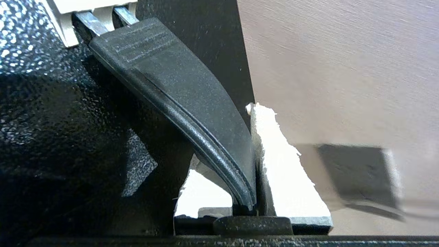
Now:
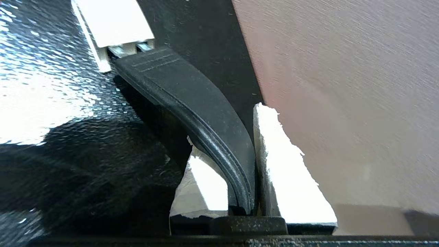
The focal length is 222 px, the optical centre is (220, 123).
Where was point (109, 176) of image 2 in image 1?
moved
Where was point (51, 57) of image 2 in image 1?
out of view
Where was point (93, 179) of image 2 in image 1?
moved
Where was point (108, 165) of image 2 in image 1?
moved
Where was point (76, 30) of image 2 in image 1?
out of view
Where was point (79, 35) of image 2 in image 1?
out of view
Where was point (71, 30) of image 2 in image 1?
out of view
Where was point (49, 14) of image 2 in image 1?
out of view
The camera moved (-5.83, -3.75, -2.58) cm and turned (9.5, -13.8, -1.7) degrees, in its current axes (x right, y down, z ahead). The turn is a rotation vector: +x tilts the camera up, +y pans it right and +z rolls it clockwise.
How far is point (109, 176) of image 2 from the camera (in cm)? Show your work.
In image 1: it moved, so can't triangulate
Depth by eye ≈ 12.2 cm
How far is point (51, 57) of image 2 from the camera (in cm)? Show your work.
In image 1: out of view, so can't triangulate
Depth by eye ≈ 11.6 cm
